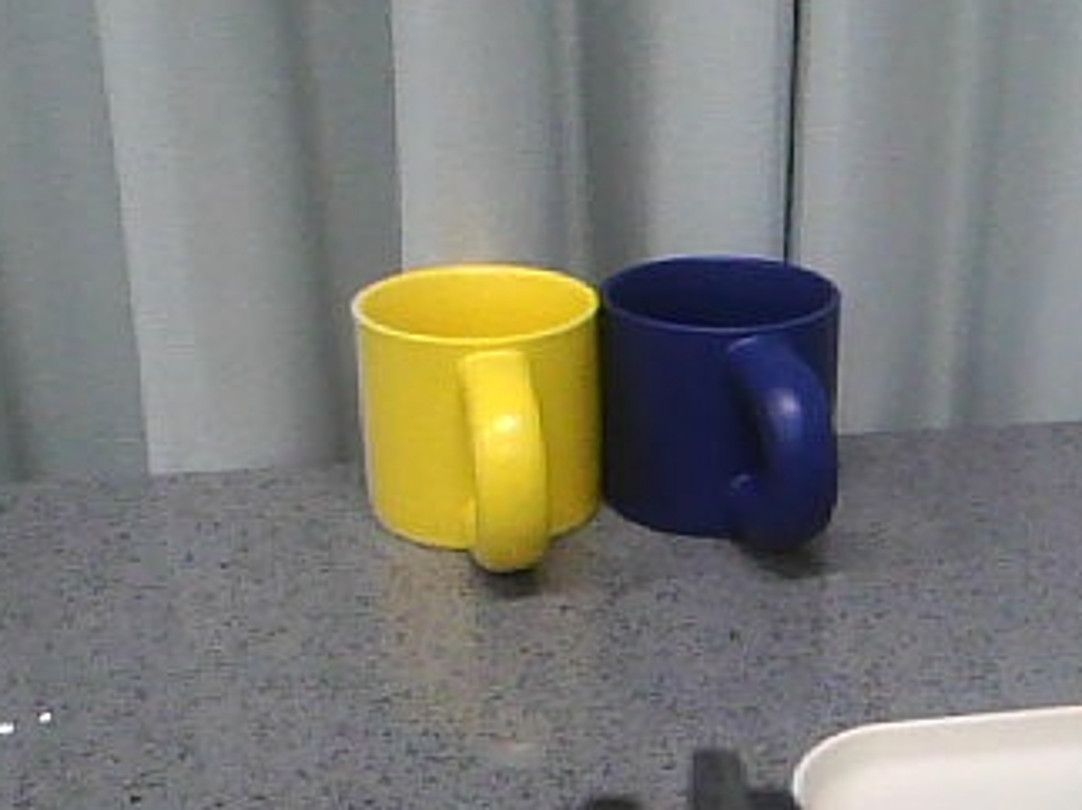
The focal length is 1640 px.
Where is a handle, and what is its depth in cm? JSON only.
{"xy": [510, 510], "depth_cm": 53.7}
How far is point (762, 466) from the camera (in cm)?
57.7
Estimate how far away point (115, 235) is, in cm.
63.8
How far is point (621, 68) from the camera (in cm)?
63.6
